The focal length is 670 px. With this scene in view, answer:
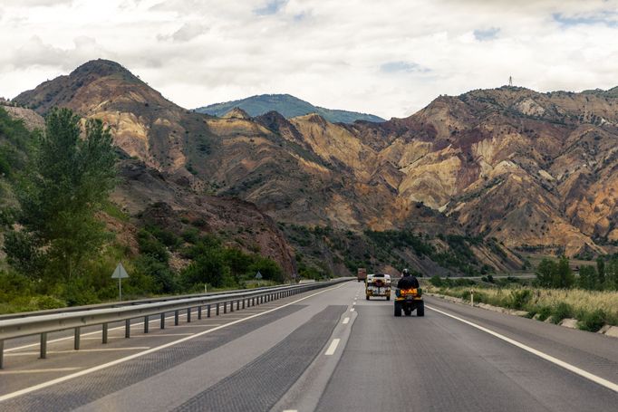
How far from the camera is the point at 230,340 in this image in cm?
1481

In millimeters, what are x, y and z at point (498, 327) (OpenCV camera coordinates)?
(5105, 3265, 18000)

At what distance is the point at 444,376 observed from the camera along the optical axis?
9359 millimetres

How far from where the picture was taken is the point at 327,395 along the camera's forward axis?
7.91 m

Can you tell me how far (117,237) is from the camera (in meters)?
61.0

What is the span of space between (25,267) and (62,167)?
6173mm

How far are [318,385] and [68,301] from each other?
2220cm

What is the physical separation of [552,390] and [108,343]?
9.75 meters

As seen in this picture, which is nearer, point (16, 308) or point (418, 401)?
point (418, 401)

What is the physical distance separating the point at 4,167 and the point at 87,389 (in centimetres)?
6890

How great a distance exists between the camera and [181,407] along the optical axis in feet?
24.0

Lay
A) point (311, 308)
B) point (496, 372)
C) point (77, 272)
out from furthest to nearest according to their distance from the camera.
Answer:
point (77, 272)
point (311, 308)
point (496, 372)

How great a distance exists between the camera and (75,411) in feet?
23.3

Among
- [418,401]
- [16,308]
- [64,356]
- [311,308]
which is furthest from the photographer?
[311,308]

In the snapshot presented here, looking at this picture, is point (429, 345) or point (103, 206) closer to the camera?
point (429, 345)

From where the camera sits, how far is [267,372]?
385 inches

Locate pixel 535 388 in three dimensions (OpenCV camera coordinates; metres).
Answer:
(2.84, 2.29, 8.42)

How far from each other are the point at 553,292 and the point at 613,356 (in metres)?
17.2

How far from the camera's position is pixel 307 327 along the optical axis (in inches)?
718

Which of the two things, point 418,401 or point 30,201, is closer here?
point 418,401

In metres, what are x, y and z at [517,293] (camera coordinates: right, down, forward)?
(8.48, 3.57, 27.19)

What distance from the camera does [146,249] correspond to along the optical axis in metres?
62.5

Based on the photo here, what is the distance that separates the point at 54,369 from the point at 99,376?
1193 mm
